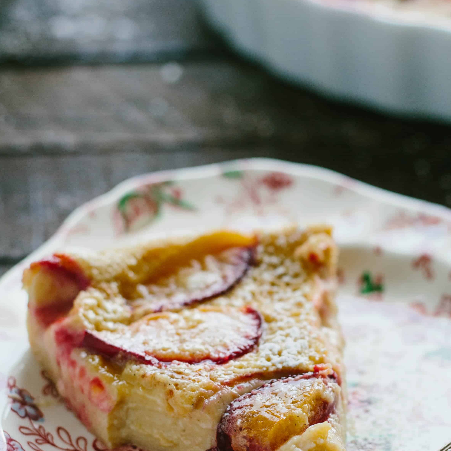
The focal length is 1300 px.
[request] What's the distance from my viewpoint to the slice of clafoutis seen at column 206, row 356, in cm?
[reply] 34.8 centimetres
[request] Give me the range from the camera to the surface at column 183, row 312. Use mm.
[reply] 362 millimetres
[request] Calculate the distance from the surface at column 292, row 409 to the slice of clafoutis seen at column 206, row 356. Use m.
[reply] 0.031 metres
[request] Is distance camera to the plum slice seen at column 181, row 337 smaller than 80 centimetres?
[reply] yep
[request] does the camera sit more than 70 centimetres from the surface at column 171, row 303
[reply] nope
